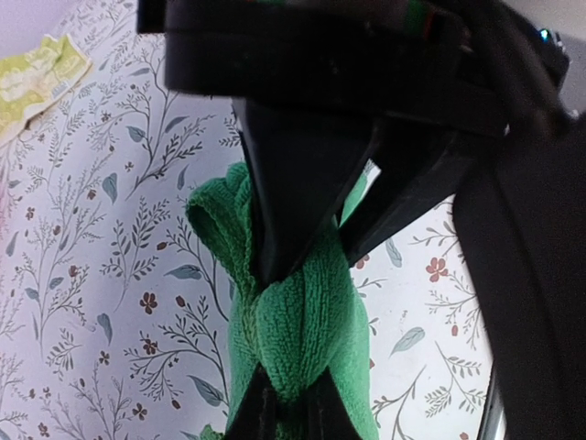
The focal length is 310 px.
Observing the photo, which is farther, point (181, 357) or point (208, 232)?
point (181, 357)

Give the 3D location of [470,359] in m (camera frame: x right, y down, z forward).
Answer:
(0.135, 0.108, 0.191)

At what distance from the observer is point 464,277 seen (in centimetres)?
21.3

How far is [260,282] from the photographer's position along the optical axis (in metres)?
0.10

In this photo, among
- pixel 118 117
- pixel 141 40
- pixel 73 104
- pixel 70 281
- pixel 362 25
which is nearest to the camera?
pixel 362 25

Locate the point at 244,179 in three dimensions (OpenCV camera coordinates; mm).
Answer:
(-17, -13, 113)

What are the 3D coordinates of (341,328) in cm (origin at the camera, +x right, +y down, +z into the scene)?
(1.5, 3.3, 8.6)

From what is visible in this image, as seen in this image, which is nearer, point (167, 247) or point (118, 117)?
point (167, 247)

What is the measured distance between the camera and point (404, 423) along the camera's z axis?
0.18 m

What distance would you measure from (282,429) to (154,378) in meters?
0.19

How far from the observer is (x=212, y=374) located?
207mm

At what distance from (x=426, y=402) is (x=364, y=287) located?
0.10m

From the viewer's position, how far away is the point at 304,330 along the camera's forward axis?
81 millimetres

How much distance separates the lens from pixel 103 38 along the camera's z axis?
362 mm

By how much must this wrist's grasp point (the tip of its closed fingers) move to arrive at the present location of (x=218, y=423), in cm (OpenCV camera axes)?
(-5.4, 10.3, 10.0)

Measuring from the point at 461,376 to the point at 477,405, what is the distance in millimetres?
31

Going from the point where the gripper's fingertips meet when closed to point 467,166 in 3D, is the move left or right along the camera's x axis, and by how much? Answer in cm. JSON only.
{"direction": "right", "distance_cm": 4.0}

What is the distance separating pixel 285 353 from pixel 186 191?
208mm

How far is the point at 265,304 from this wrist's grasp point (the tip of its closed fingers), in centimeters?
2.8

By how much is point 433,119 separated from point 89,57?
1.589 feet

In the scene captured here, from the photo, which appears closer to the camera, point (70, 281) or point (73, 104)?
point (70, 281)

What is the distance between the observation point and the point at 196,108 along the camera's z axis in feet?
0.94

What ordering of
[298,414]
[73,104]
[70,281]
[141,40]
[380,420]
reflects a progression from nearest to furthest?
1. [298,414]
2. [380,420]
3. [70,281]
4. [73,104]
5. [141,40]

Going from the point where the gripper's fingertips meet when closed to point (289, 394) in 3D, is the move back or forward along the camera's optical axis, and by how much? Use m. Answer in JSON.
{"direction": "back", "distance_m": 0.021}

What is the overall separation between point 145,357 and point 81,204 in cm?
16.4

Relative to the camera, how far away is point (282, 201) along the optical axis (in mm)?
62

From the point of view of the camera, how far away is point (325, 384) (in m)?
0.07
